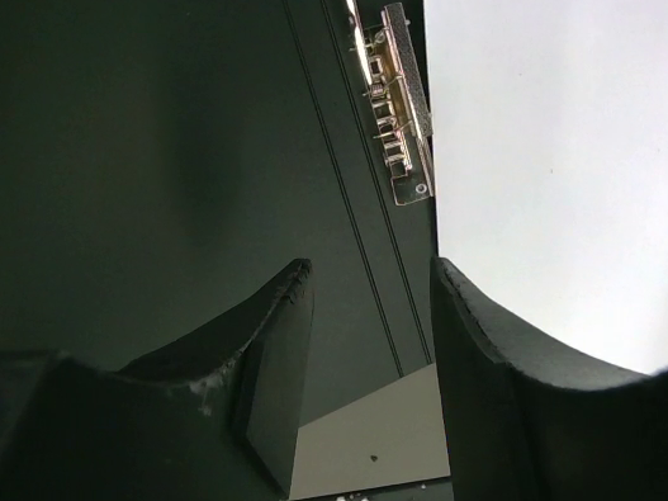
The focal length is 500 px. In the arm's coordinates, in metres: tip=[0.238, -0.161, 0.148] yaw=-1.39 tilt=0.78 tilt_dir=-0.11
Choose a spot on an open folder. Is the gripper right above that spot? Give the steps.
Open folder: at (121, 130)
Spot straight below the gripper: (308, 211)
Gap right in the picture ≈ -0.093 m
Gap up in the picture ≈ 0.046 m
Picture right, in the arm's axes = (cos(yaw), sin(yaw)) = (cos(-1.39), sin(-1.39)) = (0.180, -0.984)
Picture up, in the arm's axes = (-sin(yaw), cos(yaw)) = (0.984, 0.180)
Move = gap right × picture right + gap up × picture up = -0.093 × (0.180, -0.984) + 0.046 × (0.984, 0.180) = (0.029, 0.100) m
Target = tip + move = (0.238, -0.161) + (0.029, 0.100) = (0.267, -0.061) m
Distance to move = √(0.029² + 0.100²) = 0.104 m
Lined up (within 0.02 m)? 0.104 ≥ 0.02, so no
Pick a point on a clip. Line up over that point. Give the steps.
Clip: at (398, 105)
Spot straight below the gripper: (308, 211)
Gap right in the picture ≈ 0.049 m
Gap up in the picture ≈ 0.058 m
Picture right, in the arm's axes = (cos(yaw), sin(yaw)) = (cos(-1.39), sin(-1.39)) = (0.180, -0.984)
Picture up, in the arm's axes = (-sin(yaw), cos(yaw)) = (0.984, 0.180)
Move = gap right × picture right + gap up × picture up = 0.049 × (0.180, -0.984) + 0.058 × (0.984, 0.180) = (0.066, -0.038) m
Target = tip + move = (0.238, -0.161) + (0.066, -0.038) = (0.304, -0.199) m
Distance to move = √(0.066² + (-0.038)²) = 0.076 m
Lined up already (within 0.02 m)? 0.076 ≥ 0.02, so no
